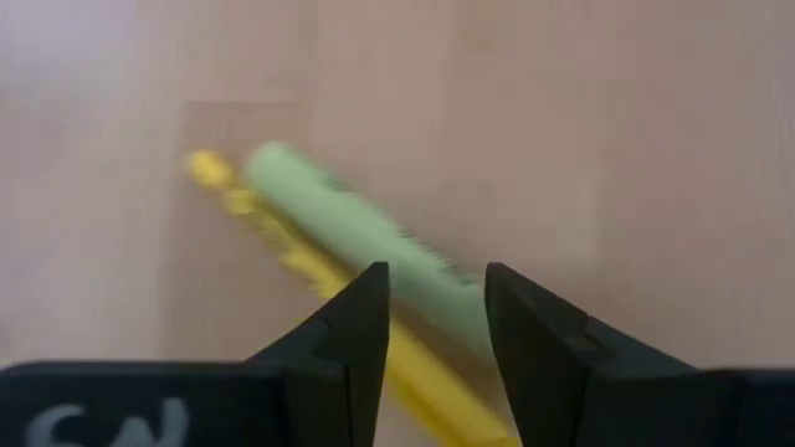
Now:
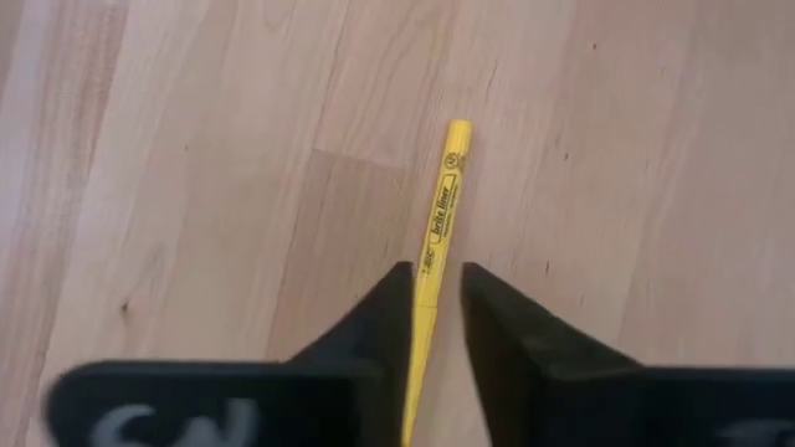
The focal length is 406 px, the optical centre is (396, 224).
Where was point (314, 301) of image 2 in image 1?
[210, 265]
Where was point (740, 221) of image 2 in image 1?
[732, 75]
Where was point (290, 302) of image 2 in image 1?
[180, 272]
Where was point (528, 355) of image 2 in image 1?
on the gripper
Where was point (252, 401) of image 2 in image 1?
on the gripper
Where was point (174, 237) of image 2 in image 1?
[35, 218]
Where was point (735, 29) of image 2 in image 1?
out of view
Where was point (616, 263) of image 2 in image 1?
[583, 155]
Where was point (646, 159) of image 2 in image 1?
[593, 25]
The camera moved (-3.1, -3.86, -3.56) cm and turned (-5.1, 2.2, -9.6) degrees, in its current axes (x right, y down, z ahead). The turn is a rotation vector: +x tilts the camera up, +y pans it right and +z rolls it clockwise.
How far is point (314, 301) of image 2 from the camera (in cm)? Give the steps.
In image 1: (210, 265)
Lens distortion: small
Without the rotation = (210, 265) rotated by (5.1, -2.2, 9.6) degrees = (190, 196)
Disparity in x = 190 - 314 = -124 px
Pixels from centre = 190 - 396 = -206 px
Depth = (focal length * move right - pixels from centre * move ahead) / disparity = (406 * (-3.1) - (-206) * (-3.56)) / (-124) = (-1258.6 - 733.36) / (-124) = -1991.96 / (-124) = 16.1 cm
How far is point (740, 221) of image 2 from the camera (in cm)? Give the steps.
In image 1: (732, 75)
Lens distortion: small
Without the rotation = (732, 75) rotated by (5.1, -2.2, 9.6) degrees = (739, 96)
Disparity in y = 96 - 221 = -125 px
Pixels from centre = 96 - 224 = -128 px
Depth = (focal length * move down - pixels from centre * move ahead) / disparity = (406 * (-3.86) - (-128) * (-3.56)) / (-125) = (-1567.16 - 455.68) / (-125) = -2022.84 / (-125) = 16.2 cm
